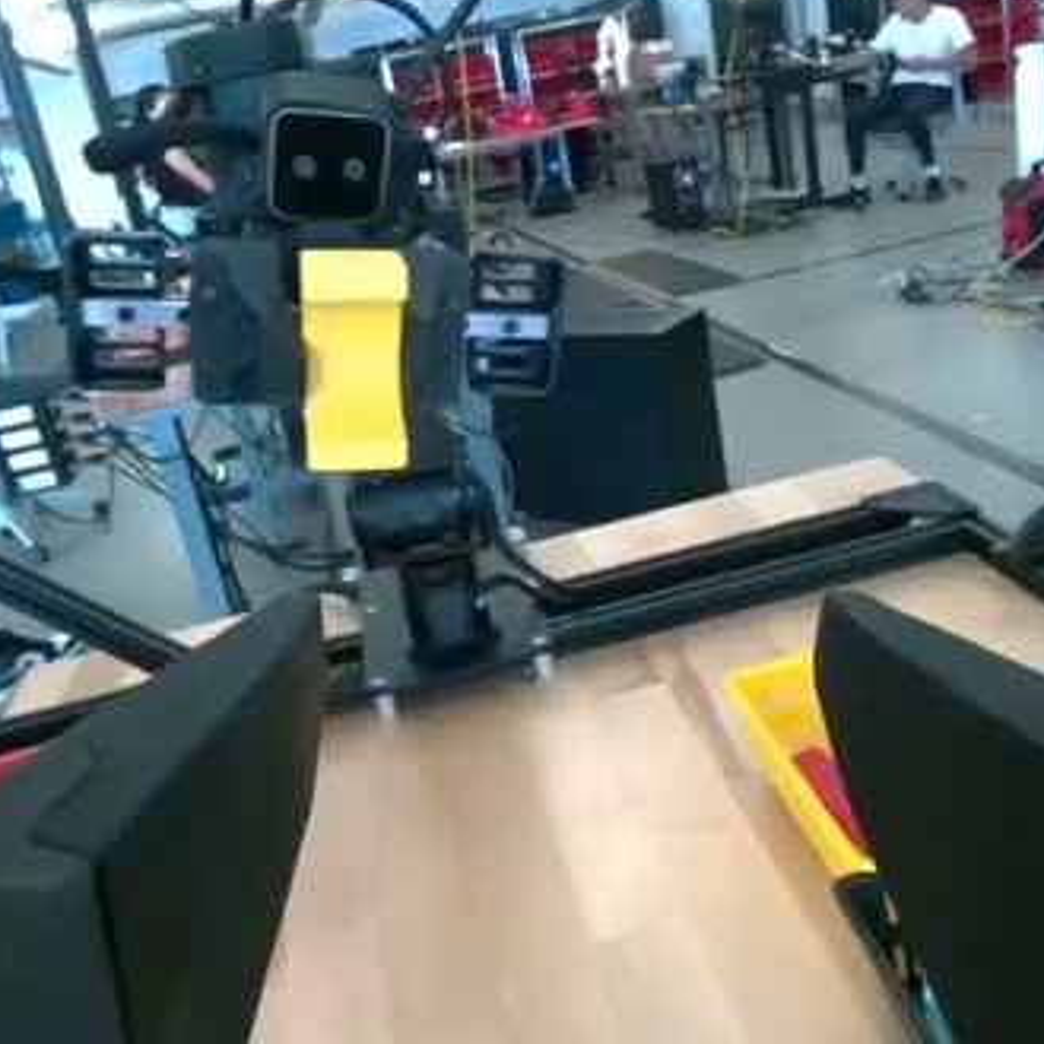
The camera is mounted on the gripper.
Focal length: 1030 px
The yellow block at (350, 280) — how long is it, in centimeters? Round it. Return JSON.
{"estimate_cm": 7}
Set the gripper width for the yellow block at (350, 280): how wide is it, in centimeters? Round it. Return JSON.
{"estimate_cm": 3}
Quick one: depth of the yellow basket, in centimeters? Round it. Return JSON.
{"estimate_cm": 53}
